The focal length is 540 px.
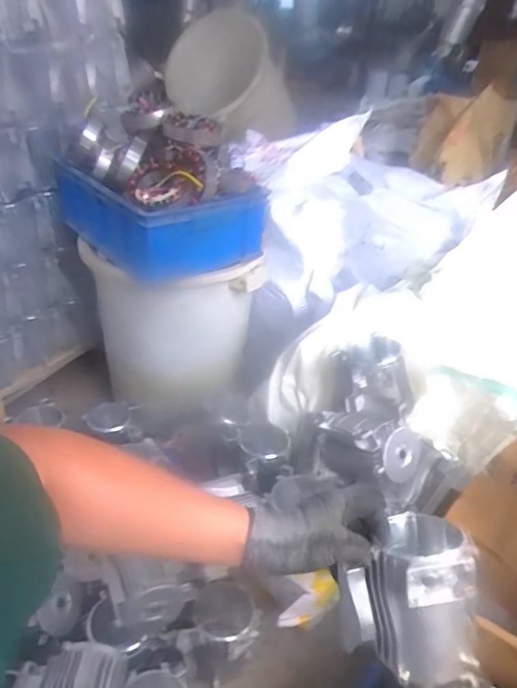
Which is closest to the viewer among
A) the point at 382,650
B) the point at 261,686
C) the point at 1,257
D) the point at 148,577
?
the point at 382,650

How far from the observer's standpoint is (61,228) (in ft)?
3.571

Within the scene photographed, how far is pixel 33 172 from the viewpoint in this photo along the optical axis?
97.5cm

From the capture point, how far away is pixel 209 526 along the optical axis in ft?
1.641

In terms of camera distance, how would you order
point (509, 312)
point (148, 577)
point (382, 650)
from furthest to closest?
point (509, 312)
point (148, 577)
point (382, 650)

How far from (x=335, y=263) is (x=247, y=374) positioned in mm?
406

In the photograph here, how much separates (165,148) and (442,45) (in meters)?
1.985

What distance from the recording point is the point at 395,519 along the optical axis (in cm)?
59.9

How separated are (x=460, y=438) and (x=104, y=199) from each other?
0.742 m

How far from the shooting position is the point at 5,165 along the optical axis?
92.3 centimetres

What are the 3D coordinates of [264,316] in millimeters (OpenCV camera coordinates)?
(14, -69, 1339)

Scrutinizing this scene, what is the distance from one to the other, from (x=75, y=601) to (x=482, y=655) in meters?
0.568

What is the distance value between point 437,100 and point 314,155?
1.030 metres

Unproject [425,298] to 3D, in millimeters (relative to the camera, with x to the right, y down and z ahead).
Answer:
(403, -109, 1291)

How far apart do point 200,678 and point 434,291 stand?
930 millimetres

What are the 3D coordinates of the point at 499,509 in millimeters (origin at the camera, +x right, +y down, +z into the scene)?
(387, 266, 859)

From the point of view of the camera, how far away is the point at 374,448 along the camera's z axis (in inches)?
32.23

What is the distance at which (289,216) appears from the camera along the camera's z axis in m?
1.250

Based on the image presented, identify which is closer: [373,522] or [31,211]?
[373,522]

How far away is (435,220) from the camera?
4.701 feet

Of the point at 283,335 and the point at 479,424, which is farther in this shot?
the point at 283,335

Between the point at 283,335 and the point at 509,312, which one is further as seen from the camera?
the point at 283,335

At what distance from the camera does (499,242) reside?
1198 millimetres
